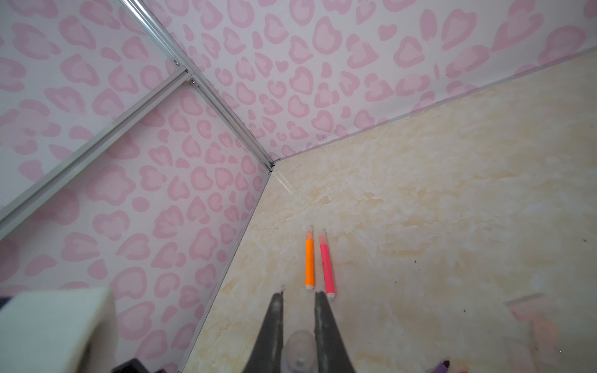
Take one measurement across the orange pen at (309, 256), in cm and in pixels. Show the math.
Actual size ≈ 13.4 cm
Opposite edges: (309, 226), (309, 290)
Apparent size = 290 − 226 = 64 px
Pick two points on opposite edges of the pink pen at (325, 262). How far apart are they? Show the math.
Actual size ≈ 12.9 cm
Opposite edges: (321, 230), (331, 299)
Apparent size = √((331 − 321)² + (299 − 230)²) = 70 px
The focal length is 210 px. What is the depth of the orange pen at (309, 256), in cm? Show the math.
Distance = focal length × actual size / apparent size = 210 × 13.4 / 64 = 44.0 cm
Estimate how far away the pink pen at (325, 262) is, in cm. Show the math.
Distance = focal length × actual size / apparent size = 210 × 12.9 / 70 = 38.7 cm
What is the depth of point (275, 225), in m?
0.569
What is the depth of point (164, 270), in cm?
53.5
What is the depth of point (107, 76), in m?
0.502
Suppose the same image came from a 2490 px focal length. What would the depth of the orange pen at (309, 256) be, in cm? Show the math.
Distance = focal length × actual size / apparent size = 2490 × 13.4 / 64 = 521.3 cm
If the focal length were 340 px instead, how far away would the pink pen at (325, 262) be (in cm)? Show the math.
Distance = focal length × actual size / apparent size = 340 × 12.9 / 70 = 62.7 cm
